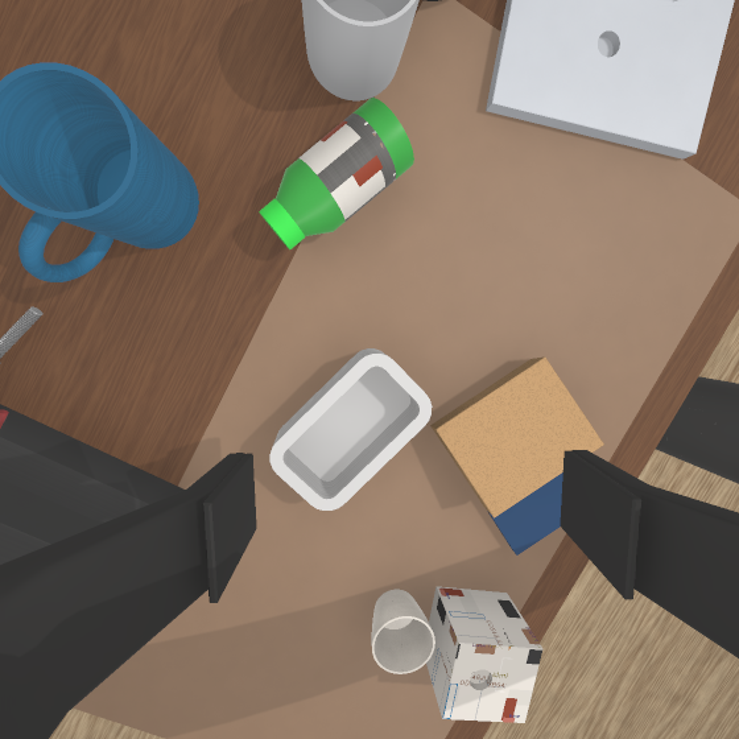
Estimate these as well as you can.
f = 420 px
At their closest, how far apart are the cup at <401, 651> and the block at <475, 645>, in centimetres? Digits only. 0.7
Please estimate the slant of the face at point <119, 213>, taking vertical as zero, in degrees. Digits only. 0
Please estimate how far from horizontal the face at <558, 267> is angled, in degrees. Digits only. 0
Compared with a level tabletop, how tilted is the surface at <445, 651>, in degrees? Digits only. 90
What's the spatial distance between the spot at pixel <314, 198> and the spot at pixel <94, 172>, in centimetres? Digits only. 14.7
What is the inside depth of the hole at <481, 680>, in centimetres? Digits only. 0.5
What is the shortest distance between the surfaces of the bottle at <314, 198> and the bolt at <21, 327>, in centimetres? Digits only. 16.3
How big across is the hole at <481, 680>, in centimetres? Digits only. 1.6
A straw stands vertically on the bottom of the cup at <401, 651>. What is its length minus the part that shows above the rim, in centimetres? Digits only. 3.5
